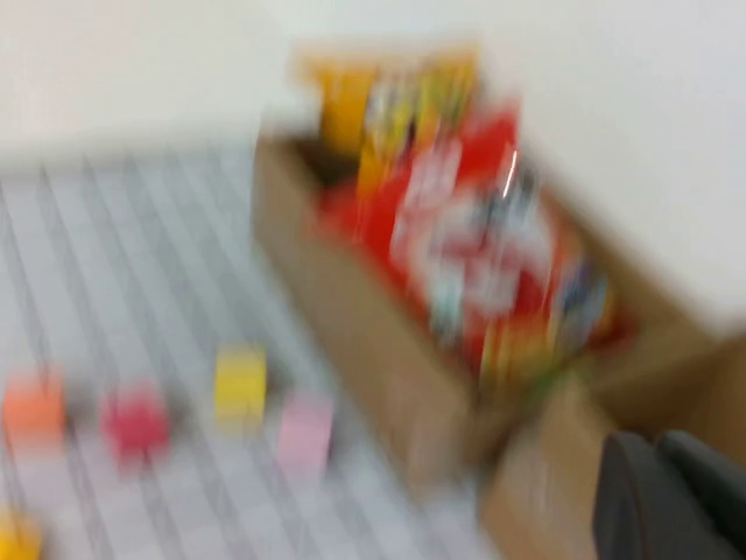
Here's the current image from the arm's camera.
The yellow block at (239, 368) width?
Approx. 3.7 cm.

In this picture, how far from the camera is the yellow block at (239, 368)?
Approx. 51.2 cm.

